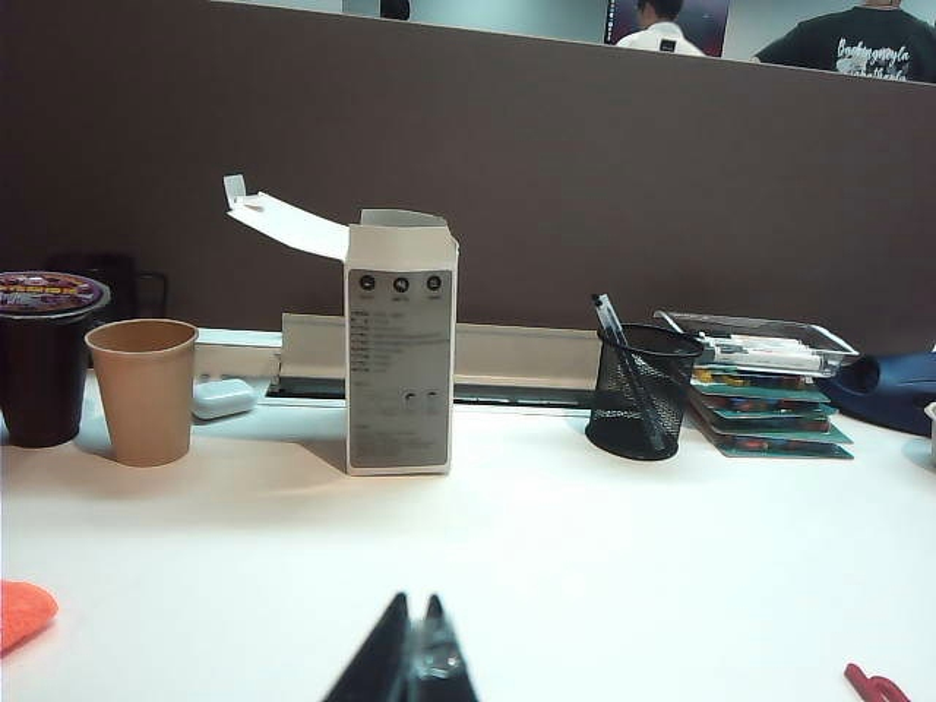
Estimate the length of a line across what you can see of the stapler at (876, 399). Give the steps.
Physical size ≈ 7.5 cm
Endpoints: (876, 357), (876, 423)
Size in the image = 423 - 357 = 66 px
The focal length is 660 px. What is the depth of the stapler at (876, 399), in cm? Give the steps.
Distance = focal length · physical size / size in the image = 660 · 7.5 / 66 = 75.0 cm
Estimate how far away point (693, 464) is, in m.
0.571
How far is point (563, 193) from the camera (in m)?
0.702
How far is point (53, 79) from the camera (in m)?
0.620
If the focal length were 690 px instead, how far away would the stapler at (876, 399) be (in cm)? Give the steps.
Distance = focal length · physical size / size in the image = 690 · 7.5 / 66 = 78.4 cm
